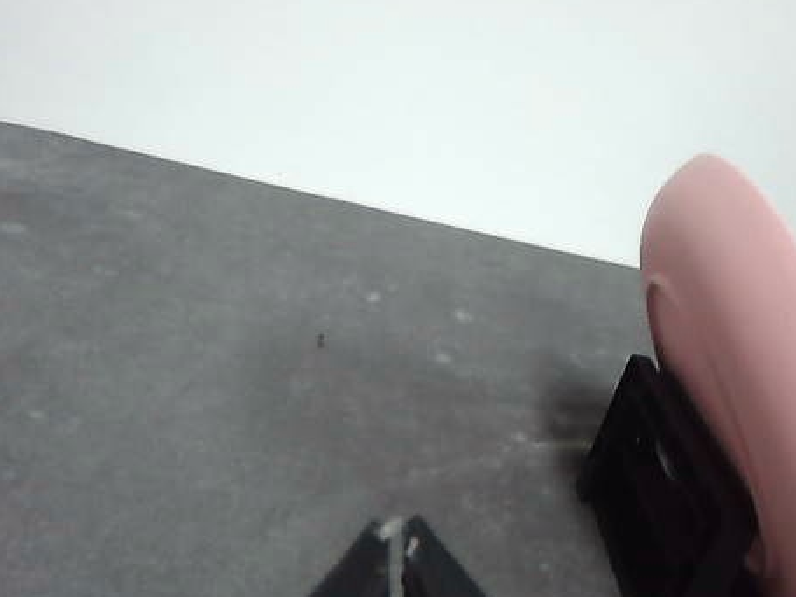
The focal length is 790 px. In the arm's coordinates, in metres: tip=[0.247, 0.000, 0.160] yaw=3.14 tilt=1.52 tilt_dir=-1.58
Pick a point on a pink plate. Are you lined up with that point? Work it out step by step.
Pink plate: at (747, 335)
Going straight down, the gripper lands: below the image
Gap right in the image ≈ 0.109 m
Gap up in the image ≈ 0.128 m
Image right, in the arm's axes = (cos(yaw), sin(yaw)) = (cos(3.14), sin(3.14)) = (-1.000, 0.002)
Image up, in the arm's axes = (-sin(yaw), cos(yaw)) = (-0.002, -1.000)
Move = gap right × image right + gap up × image up = 0.109 × (-1.000, 0.002) + 0.128 × (-0.002, -1.000) = (-0.109, -0.128) m
Target = tip + move = (0.247, 0.000) + (-0.109, -0.128) = (0.138, -0.128) m
Distance to move = √((-0.109)² + (-0.128)²) = 0.168 m
Lined up (within 0.02 m)? 0.168 ≥ 0.02, so no
